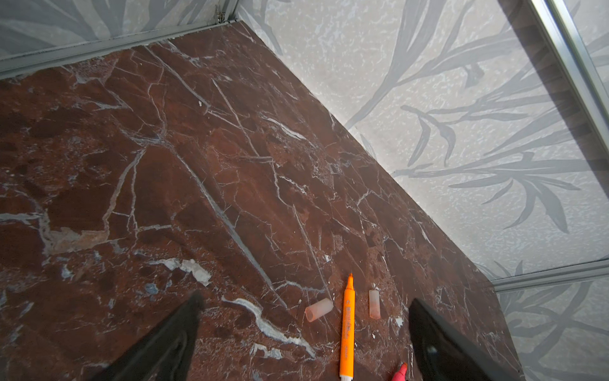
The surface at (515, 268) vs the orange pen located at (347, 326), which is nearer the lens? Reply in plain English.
Closer: the orange pen located at (347, 326)
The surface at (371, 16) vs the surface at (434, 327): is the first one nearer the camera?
no
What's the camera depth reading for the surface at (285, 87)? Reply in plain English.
Depth: 47.3 cm.
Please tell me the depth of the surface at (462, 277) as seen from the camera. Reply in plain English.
Estimated at 62.1 cm.
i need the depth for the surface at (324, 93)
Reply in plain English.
57.1 cm from the camera.
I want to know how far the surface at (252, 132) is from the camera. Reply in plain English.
Roughly 34.6 cm.
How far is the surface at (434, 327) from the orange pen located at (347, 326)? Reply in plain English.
~23.6 cm
